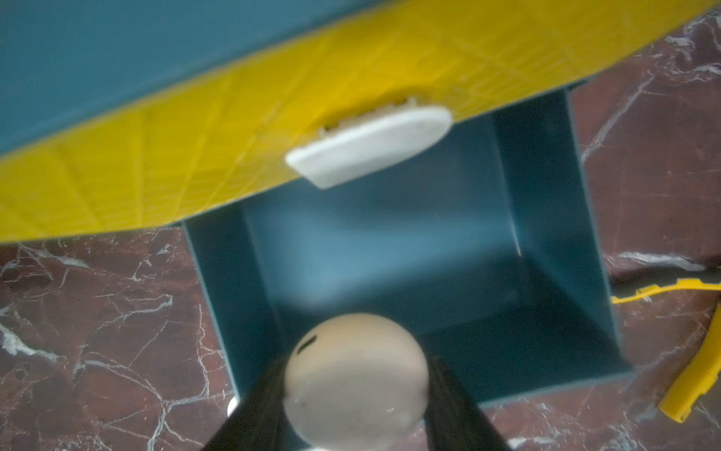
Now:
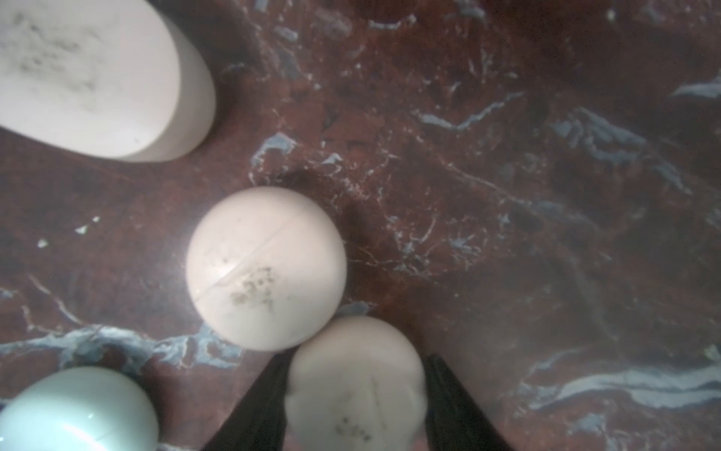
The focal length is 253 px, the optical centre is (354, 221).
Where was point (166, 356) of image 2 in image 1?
out of view
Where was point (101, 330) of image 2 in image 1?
out of view
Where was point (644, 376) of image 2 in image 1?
out of view
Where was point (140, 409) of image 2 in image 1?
out of view
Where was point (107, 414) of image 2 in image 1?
out of view
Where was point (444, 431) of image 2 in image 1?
on the gripper
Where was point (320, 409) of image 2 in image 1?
out of view
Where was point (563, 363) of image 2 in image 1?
out of view
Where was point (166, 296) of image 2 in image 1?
out of view
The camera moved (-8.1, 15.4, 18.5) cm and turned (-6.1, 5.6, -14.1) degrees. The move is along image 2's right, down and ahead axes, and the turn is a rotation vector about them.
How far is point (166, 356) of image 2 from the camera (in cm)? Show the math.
In image 1: out of view, so can't triangulate
Estimated depth ~ 9.8 cm
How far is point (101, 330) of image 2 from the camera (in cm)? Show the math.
In image 1: out of view, so can't triangulate
Estimated depth ~ 9.7 cm
